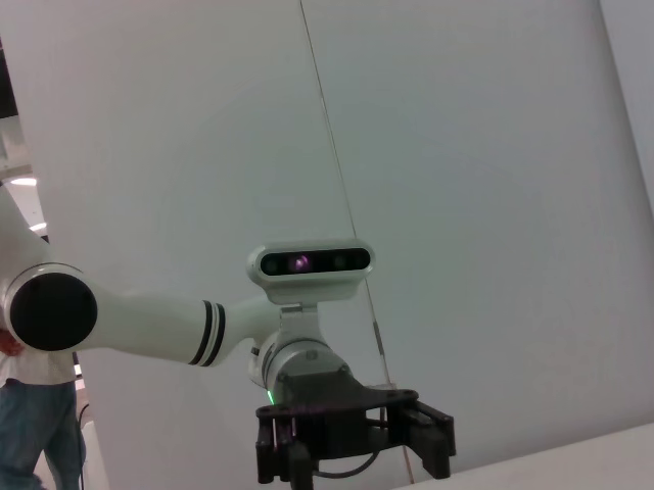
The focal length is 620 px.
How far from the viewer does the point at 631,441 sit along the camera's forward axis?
0.748m

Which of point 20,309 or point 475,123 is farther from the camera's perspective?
point 475,123

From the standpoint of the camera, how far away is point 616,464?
0.691m

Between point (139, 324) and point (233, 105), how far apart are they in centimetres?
40.1

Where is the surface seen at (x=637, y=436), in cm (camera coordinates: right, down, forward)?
(36.8, 23.1, 75.8)

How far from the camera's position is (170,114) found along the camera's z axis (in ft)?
2.618

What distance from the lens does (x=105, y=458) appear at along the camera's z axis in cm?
78.3

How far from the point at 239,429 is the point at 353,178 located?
1.153ft

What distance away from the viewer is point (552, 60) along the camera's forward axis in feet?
2.635

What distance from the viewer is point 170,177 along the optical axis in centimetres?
79.6

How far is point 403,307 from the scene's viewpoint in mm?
797

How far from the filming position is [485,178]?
800 mm

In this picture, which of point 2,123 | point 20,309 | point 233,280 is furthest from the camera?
point 2,123

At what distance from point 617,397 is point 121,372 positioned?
24.80 inches

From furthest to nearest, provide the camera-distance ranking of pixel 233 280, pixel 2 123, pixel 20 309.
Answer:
1. pixel 2 123
2. pixel 233 280
3. pixel 20 309

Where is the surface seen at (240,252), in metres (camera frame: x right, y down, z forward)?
(-0.120, 0.008, 0.794)

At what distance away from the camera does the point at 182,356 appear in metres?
0.509

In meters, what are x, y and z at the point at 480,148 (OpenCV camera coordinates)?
(0.189, -0.127, 0.800)

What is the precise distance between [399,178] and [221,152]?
0.232 metres

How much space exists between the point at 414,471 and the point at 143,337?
439 millimetres

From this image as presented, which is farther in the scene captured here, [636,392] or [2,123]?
[2,123]

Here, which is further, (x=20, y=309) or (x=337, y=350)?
(x=337, y=350)

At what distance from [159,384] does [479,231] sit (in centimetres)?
45.2
